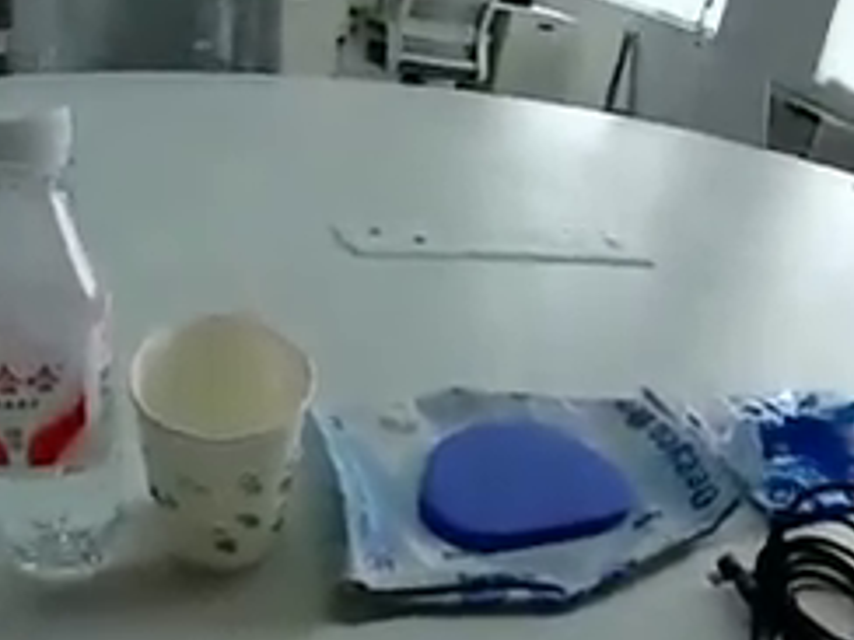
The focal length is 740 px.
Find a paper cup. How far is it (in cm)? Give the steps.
Position in the image: (222, 386)
Endpoints: (222, 316), (222, 568)
Apparent size = 568 - 316 = 252 px
True size ~ 9.7 cm
Distance = focal length * true size / apparent size = 740 * 9.7 / 252 = 28.5 cm
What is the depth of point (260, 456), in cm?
24.2
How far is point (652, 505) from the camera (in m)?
0.358
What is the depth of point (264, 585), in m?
0.283
